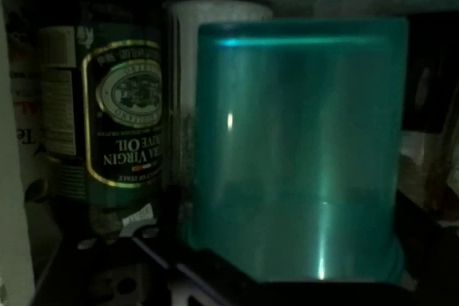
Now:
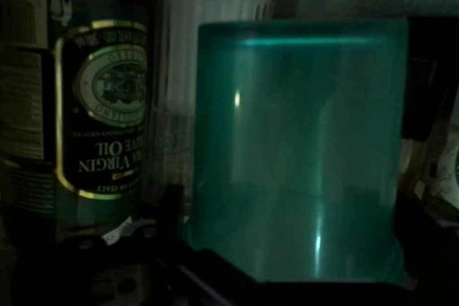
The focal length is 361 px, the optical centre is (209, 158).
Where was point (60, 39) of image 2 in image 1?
[85, 58]
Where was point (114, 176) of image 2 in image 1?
[133, 168]
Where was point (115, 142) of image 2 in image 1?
[133, 140]
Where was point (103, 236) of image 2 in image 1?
[124, 220]
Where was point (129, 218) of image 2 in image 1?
[149, 204]
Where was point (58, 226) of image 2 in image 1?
[90, 210]
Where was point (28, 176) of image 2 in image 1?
[65, 169]
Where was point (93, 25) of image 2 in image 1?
[111, 45]
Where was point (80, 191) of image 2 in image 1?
[104, 180]
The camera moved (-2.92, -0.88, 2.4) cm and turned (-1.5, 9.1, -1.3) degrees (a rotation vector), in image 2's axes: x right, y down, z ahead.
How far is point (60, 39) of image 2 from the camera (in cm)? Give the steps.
Match in image 1: (85, 58)
Lens distortion: small
Corrected for the turn = (85, 58) rotated by (1.5, -9.1, 1.3) degrees = (18, 36)
Disparity in x = 18 - 60 = -42 px
Pixels from centre = 18 - 209 = -191 px
Depth = (focal length * move right - pixels from centre * move ahead) / disparity = (361 * (-2.92) - (-191) * 2.4) / (-42) = (-1054.12 - (-458.4)) / (-42) = -595.72 / (-42) = 14.2 cm
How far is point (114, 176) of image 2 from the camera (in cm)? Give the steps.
Match in image 1: (133, 168)
Lens distortion: small
Corrected for the turn = (133, 168) rotated by (1.5, -9.1, 1.3) degrees = (70, 156)
Disparity in x = 70 - 114 = -44 px
Pixels from centre = 70 - 209 = -139 px
Depth = (focal length * move right - pixels from centre * move ahead) / disparity = (361 * (-2.92) - (-139) * 2.4) / (-44) = (-1054.12 - (-333.6)) / (-44) = -720.52 / (-44) = 16.4 cm
